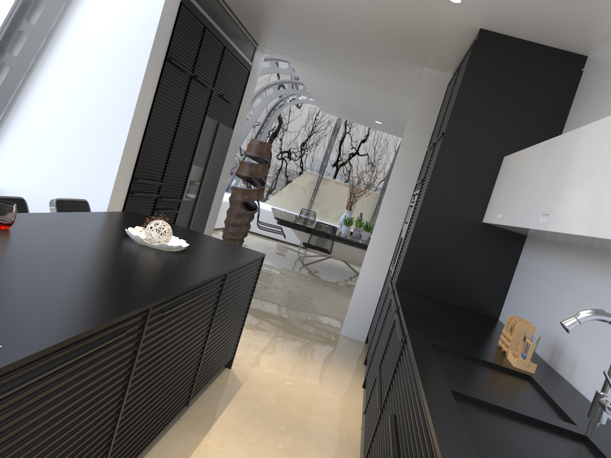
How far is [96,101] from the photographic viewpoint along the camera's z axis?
4.29m

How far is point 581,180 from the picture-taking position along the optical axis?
2.28 meters

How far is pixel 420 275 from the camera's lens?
408cm

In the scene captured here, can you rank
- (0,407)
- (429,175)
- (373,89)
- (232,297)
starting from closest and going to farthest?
(0,407)
(232,297)
(429,175)
(373,89)

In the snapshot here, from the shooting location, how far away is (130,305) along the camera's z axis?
67.1 inches

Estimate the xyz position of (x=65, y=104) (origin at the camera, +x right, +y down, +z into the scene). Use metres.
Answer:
(-1.96, -1.02, 4.33)

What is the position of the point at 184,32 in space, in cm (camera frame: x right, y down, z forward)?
(-106, -172, 464)

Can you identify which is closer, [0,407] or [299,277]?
[0,407]

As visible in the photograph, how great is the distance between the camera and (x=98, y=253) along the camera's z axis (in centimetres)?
225

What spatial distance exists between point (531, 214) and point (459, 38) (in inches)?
82.4

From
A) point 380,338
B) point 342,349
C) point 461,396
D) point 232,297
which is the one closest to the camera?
point 461,396

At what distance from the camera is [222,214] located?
10787mm

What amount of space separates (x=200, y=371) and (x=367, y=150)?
9.79m

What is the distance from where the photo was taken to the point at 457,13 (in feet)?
12.5

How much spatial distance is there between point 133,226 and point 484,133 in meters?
2.60

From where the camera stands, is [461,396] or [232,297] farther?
[232,297]

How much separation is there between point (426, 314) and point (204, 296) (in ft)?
4.76

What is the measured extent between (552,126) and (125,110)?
330 cm

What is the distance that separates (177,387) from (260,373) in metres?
1.40

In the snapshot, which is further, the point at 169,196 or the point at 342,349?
the point at 169,196

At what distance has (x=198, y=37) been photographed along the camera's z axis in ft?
16.2

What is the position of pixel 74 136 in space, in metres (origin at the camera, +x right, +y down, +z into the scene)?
(-1.89, -0.76, 4.33)

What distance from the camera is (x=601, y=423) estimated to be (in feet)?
5.91
